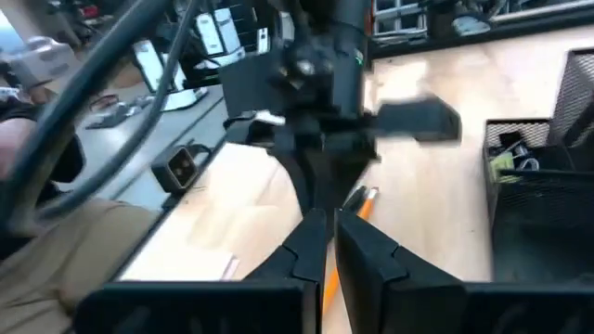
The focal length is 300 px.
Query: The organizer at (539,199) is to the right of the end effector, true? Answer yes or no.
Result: Yes
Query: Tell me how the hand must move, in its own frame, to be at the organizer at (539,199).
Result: Right by 167 millimetres / down by 43 millimetres / forward by 100 millimetres
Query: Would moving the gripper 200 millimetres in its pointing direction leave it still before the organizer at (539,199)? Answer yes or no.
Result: No
